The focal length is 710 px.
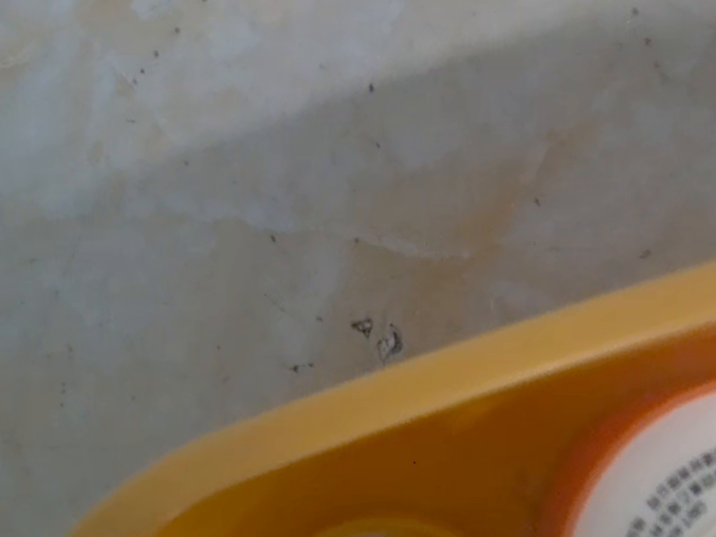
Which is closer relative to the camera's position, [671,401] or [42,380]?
[671,401]

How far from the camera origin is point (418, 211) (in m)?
0.146

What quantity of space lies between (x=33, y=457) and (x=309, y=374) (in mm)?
60

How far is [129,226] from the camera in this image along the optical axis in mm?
154

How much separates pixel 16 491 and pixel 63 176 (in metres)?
0.063

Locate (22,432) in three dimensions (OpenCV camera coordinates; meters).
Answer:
(-0.070, 0.032, 0.151)

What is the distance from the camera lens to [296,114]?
0.499ft

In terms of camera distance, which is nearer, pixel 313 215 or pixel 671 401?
pixel 671 401

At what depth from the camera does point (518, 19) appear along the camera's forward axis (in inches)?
5.85

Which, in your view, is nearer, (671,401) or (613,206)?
(671,401)

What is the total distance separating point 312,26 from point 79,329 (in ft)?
0.255

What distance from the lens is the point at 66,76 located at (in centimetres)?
16.0

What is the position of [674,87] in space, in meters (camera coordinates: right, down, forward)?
(0.065, -0.035, 0.143)

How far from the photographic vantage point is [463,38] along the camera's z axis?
0.491 feet

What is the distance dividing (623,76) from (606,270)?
3.8cm

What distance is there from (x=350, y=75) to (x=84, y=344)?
0.077 m

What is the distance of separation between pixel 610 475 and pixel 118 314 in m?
0.102

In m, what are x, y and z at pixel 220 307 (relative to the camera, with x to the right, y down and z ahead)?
(-0.028, 0.008, 0.149)

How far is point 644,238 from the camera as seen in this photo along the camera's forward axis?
140 mm

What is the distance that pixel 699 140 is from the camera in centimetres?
14.1

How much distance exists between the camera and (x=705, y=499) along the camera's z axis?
102 millimetres
